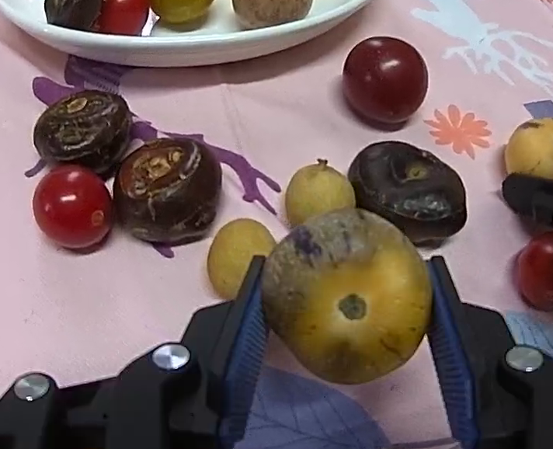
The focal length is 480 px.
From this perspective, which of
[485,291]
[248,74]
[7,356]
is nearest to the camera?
[7,356]

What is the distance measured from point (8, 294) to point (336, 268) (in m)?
0.125

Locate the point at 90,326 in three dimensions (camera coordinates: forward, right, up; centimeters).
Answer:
(15.4, -6.4, -3.7)

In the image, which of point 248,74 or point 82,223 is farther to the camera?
point 248,74

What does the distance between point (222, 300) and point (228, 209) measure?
0.035 m

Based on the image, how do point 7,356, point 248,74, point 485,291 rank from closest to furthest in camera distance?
point 7,356 < point 485,291 < point 248,74

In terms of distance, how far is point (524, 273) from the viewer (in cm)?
16.1

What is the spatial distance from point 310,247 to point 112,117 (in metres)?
0.110

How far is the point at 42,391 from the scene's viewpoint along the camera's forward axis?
2.88 inches

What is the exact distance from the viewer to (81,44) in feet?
0.613

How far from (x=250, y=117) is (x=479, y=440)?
17.2 cm

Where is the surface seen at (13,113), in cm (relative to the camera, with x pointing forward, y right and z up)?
(19.8, -12.6, 4.7)

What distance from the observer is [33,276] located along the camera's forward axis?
0.160m

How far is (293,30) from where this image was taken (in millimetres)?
200

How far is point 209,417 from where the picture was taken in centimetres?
7.4

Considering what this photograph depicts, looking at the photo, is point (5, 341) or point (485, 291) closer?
point (5, 341)

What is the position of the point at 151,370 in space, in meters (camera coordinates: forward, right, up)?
(0.080, -0.022, -0.026)

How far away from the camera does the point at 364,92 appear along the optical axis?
0.661 feet

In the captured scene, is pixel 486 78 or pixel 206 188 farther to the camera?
pixel 486 78

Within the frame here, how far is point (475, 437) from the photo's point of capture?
2.59 inches

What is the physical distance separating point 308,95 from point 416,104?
0.052 metres

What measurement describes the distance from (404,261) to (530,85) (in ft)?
0.664

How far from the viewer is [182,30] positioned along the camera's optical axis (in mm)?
232
